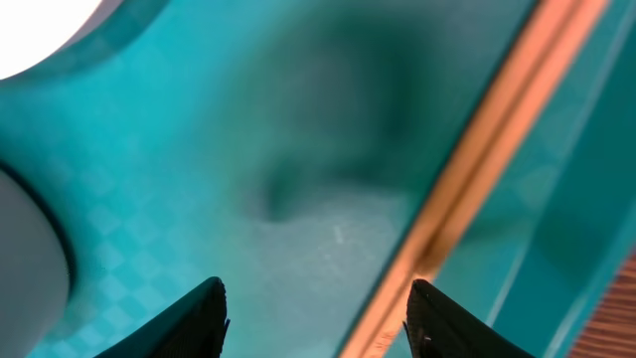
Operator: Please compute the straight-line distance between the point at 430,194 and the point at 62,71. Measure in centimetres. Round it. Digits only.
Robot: 13
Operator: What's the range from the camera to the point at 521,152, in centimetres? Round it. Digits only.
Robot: 9
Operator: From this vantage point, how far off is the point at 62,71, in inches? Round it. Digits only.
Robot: 4
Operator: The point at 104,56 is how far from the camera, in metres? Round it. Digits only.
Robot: 0.11
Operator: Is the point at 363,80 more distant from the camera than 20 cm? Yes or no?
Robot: No
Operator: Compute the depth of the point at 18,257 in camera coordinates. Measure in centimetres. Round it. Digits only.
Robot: 12
